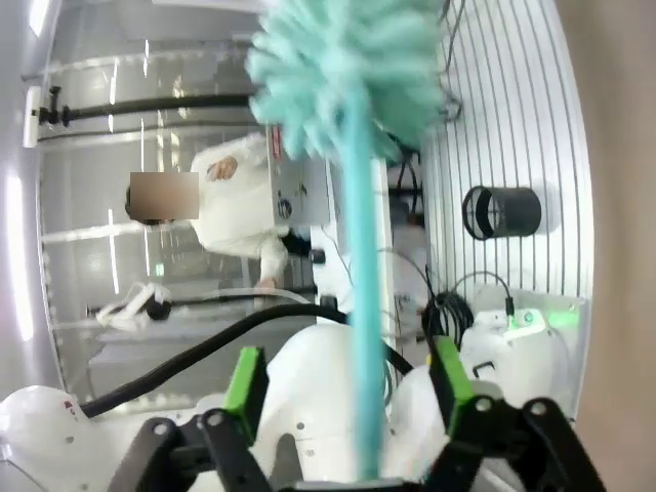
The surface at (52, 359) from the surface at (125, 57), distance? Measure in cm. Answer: 218.9 cm.
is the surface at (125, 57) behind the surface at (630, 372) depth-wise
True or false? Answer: True.
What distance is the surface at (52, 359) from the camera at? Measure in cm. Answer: 197.8 cm.
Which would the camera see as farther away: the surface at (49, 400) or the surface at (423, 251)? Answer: The surface at (423, 251).
